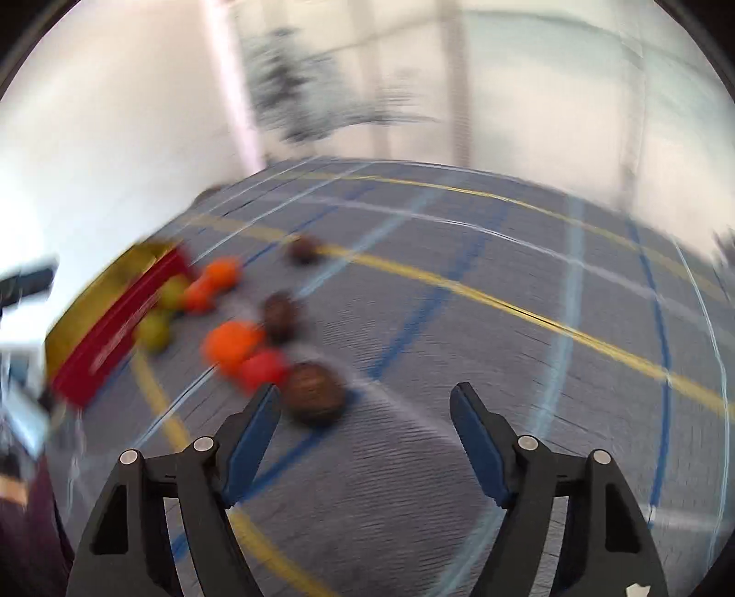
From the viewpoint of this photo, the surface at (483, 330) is 183 millimetres away.
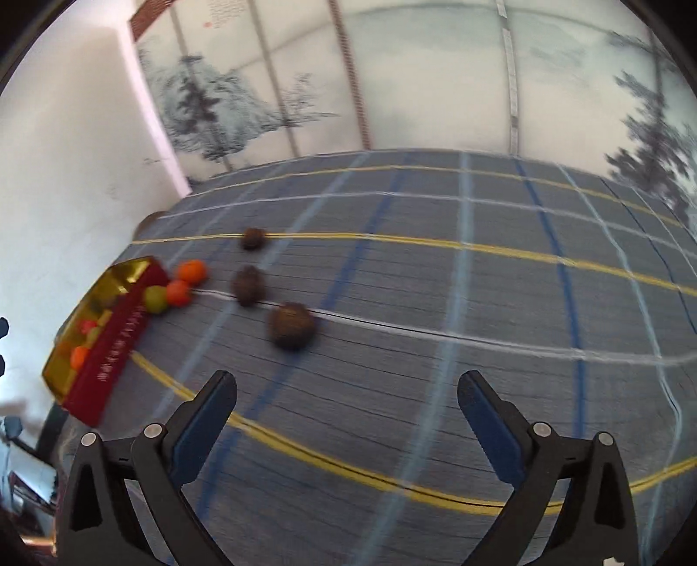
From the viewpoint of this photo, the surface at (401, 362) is 176 millimetres away.
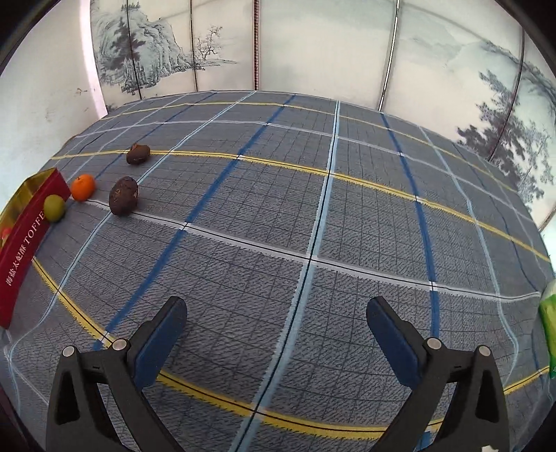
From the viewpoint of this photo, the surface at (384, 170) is 231 millimetres away.
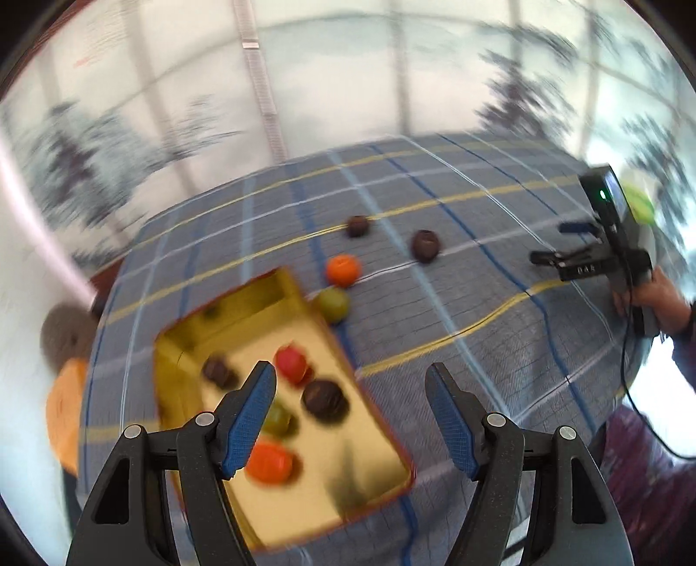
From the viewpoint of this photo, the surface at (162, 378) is 215 millimetres away.
